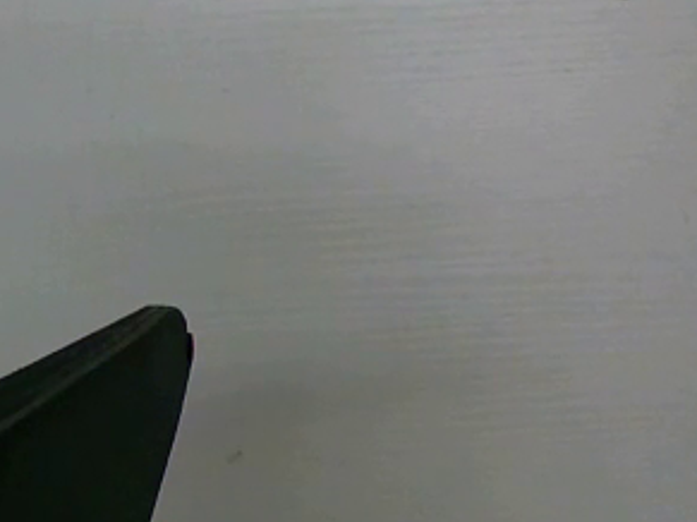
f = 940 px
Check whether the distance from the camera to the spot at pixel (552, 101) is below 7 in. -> No.
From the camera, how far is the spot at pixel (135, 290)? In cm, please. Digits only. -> 33.7
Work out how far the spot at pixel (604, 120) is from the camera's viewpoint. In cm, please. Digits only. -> 33.6
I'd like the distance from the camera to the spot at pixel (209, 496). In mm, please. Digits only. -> 351
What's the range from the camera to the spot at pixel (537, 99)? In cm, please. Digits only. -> 33.3
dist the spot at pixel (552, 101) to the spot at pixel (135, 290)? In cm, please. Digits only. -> 16.1
